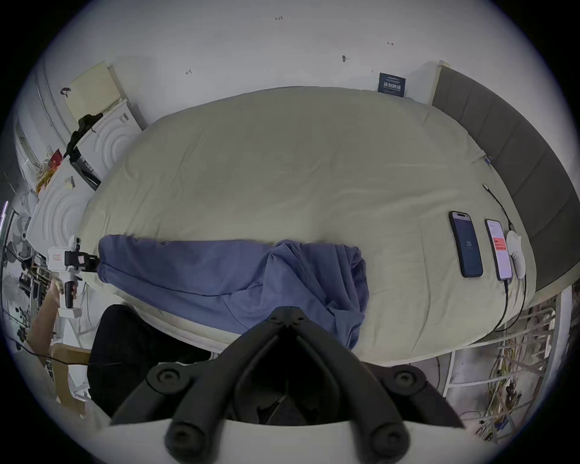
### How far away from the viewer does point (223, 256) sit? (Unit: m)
0.273

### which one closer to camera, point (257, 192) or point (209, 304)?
point (209, 304)

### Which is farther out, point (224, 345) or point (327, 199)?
point (327, 199)

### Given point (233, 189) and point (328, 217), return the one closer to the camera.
point (328, 217)

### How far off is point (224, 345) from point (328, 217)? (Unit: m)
0.282

